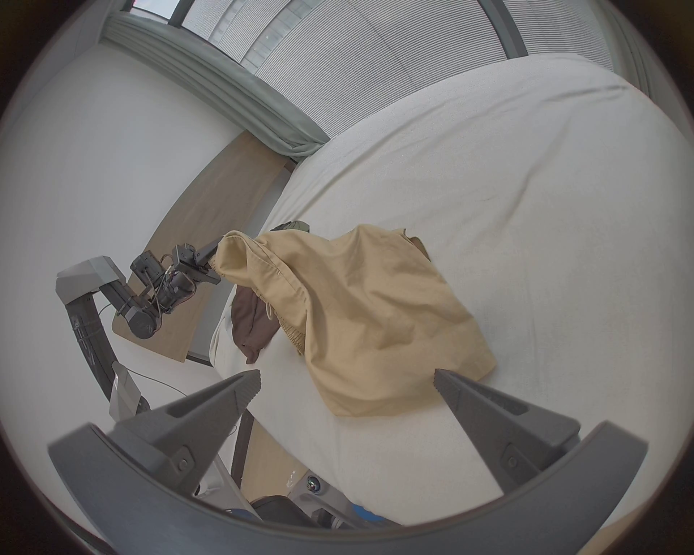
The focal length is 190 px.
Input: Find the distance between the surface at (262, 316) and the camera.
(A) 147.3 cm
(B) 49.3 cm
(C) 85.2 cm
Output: B
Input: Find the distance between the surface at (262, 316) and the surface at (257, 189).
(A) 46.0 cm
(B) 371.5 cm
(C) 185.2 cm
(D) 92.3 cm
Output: D
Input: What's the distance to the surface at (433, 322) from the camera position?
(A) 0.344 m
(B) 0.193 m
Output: B
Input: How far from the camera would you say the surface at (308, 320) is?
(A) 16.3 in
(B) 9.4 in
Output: B
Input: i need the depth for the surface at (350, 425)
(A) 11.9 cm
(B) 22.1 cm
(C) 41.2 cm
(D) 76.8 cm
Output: B
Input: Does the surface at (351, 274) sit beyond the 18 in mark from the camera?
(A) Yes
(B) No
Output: B
